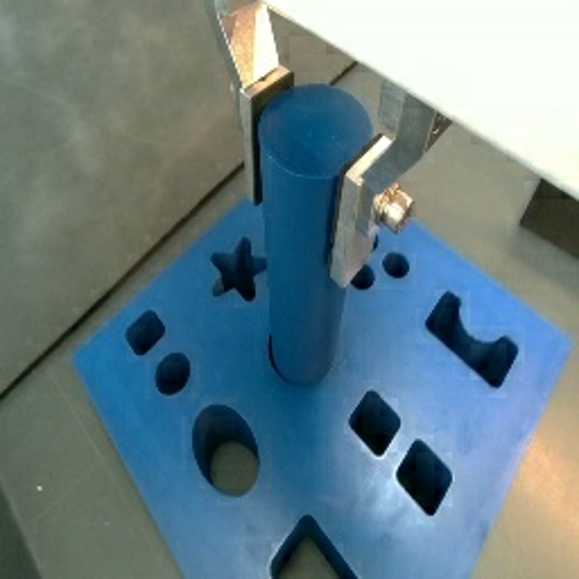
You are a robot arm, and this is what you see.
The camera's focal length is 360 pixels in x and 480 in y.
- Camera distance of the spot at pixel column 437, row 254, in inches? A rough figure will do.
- 10 in
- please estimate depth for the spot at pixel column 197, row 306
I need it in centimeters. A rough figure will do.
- 24 cm
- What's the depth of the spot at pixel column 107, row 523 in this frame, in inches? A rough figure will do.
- 9 in
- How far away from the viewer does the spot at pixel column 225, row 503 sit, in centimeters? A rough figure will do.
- 19 cm
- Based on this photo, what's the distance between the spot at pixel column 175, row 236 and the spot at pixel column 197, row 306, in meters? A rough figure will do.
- 0.12 m
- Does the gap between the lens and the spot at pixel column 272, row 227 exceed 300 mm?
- no
